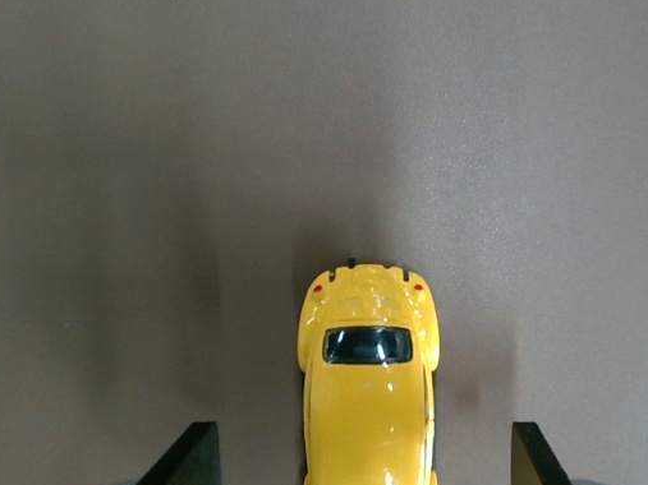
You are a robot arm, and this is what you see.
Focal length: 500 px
Prompt: to get to the yellow beetle car at [370, 324], which way does the gripper go and how far on each axis
Response: Right: 0.2 centimeters, up: 4.0 centimeters, back: 1.5 centimeters

